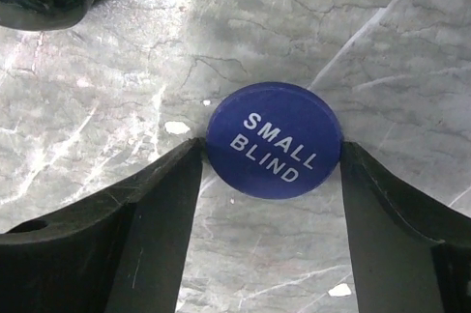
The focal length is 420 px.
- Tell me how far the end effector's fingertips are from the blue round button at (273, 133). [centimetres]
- 0.7 cm.
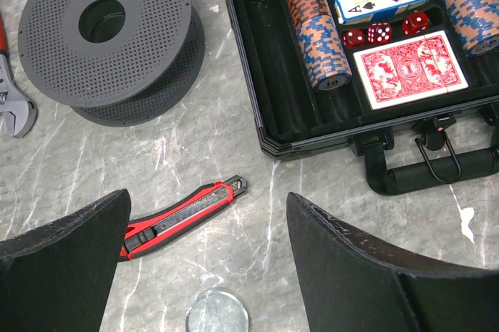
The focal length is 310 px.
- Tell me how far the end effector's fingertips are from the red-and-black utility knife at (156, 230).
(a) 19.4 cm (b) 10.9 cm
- (a)
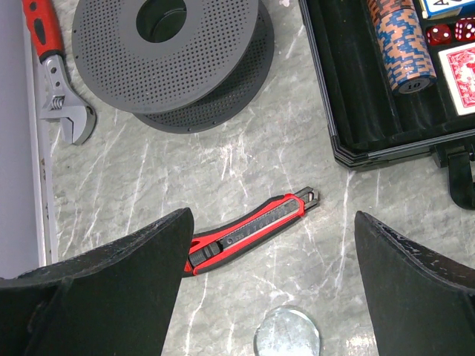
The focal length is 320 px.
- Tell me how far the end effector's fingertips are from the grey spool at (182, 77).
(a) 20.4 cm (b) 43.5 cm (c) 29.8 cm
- (a)
